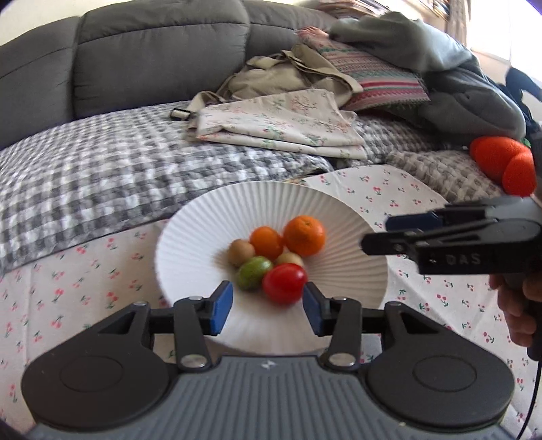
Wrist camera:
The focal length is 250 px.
Question: Please estimate how far the spot at x=176, y=128 lies from the spot at x=227, y=277.
[A] 325 millimeters [B] 199 millimeters
Answer: A

Question: Find the distance between the spot at x=368, y=98 and the camera.
[A] 532 millimeters [B] 1056 millimeters
Answer: A

Question: In this picture, how far from the camera is the spot at x=204, y=313?
[A] 211 millimeters [B] 463 millimeters [C] 96 millimeters
Answer: C

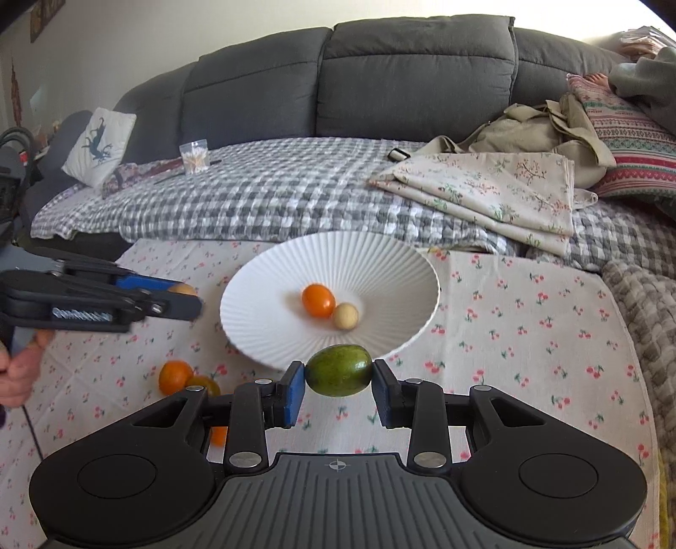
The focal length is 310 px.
Question: Please estimate how far the spot at x=313, y=525 lies from the spot at x=86, y=168.
[A] 12395 millimeters [B] 3175 millimeters [C] 1607 millimeters [D] 6273 millimeters
Answer: C

Question: Find the distance between the spot at x=412, y=200 and the camera.
[A] 220 millimeters [B] 428 millimeters
Answer: B

Question: In this picture, how far from the camera is the spot at x=313, y=525?
[A] 39 millimeters [B] 117 millimeters [C] 68 millimeters
Answer: A

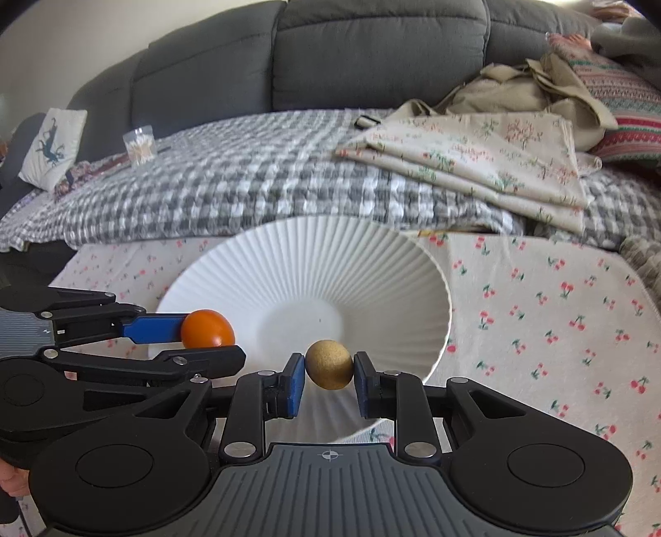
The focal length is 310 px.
Question: Please estimate how far the spot at x=451, y=235 lies from the spot at x=113, y=123.
[A] 2561 millimeters [B] 1254 millimeters
Answer: B

Question: Find the distance between the spot at x=481, y=249 and the camera.
[A] 401 millimeters [B] 258 millimeters [C] 166 millimeters
Answer: B

Question: In this picture, how far from the camera is the spot at x=451, y=235?
[A] 563 millimeters [B] 270 millimeters
Answer: B

